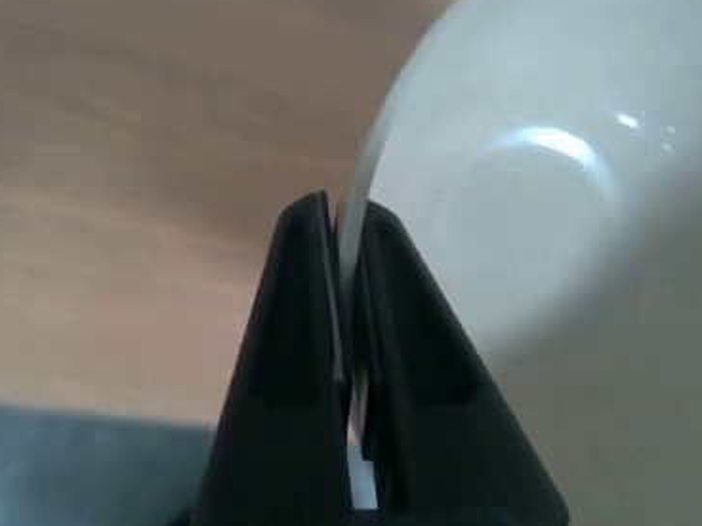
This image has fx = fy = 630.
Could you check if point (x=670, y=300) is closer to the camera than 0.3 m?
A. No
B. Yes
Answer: B. Yes
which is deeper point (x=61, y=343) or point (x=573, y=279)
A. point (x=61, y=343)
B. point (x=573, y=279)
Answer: A. point (x=61, y=343)
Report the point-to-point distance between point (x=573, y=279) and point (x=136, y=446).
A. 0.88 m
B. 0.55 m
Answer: A. 0.88 m
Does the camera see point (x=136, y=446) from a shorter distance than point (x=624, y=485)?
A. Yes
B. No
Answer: B. No
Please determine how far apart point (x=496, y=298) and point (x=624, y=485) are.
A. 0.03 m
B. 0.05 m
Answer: B. 0.05 m
